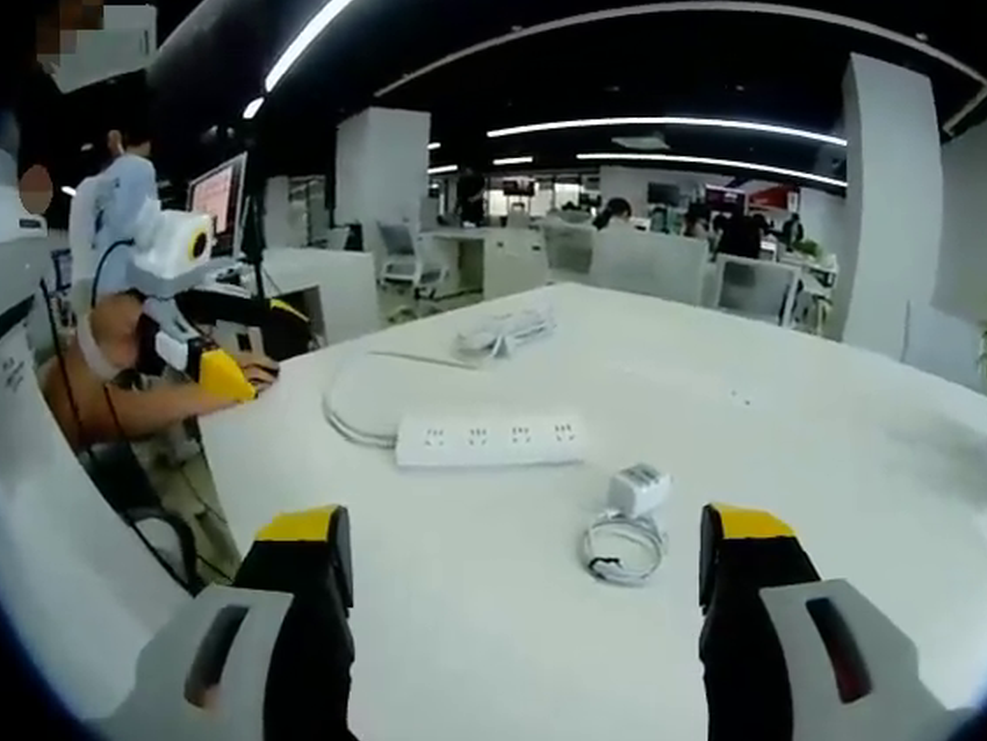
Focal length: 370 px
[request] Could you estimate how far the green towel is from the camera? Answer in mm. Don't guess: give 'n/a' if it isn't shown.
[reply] n/a
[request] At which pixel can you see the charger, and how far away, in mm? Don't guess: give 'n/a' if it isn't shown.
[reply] (640, 489), 282 mm
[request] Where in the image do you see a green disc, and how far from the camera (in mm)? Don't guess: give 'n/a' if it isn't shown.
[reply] n/a
